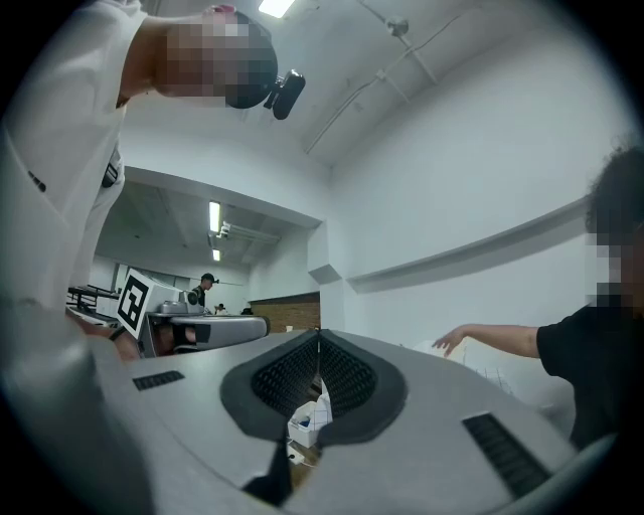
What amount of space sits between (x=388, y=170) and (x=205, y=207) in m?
4.196

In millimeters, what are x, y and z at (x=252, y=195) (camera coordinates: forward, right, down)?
(1332, -668, -540)

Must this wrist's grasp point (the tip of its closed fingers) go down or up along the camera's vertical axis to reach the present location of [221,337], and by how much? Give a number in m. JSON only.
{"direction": "down", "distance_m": 0.032}

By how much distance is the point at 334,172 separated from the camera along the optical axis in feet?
6.772

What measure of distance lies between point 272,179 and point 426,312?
1897 millimetres

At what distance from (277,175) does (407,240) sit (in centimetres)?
148.6

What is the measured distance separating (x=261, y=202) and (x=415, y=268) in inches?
60.17

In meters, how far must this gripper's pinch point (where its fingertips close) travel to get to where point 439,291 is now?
1.179

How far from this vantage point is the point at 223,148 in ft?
4.156

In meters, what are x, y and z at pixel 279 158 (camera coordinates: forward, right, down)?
(1.660, -0.520, -1.157)

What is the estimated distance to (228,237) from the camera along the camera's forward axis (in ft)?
11.646

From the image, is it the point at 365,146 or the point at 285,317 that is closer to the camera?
the point at 365,146

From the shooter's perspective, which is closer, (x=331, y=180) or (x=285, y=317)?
(x=331, y=180)

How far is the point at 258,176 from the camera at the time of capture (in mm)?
1424

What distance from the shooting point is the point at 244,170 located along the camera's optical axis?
4.412 feet

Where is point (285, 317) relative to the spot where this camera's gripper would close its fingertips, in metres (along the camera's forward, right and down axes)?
(2.851, -0.745, 1.339)

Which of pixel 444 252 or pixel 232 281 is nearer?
pixel 444 252

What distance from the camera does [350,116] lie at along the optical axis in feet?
4.619

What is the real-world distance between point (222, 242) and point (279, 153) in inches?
133.60

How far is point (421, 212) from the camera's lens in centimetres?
95.7

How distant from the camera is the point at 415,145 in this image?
1.032 meters

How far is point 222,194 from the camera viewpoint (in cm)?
126.5

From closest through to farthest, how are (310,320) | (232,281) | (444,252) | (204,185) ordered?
(444,252), (204,185), (310,320), (232,281)

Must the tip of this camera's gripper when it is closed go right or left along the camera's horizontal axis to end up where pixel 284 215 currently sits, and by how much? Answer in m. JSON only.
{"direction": "left", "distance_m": 0.406}

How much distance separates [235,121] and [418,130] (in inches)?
84.27

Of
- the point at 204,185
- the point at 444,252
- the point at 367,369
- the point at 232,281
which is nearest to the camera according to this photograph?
the point at 367,369

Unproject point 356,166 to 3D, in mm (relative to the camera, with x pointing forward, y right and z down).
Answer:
(1664, 435, -1035)
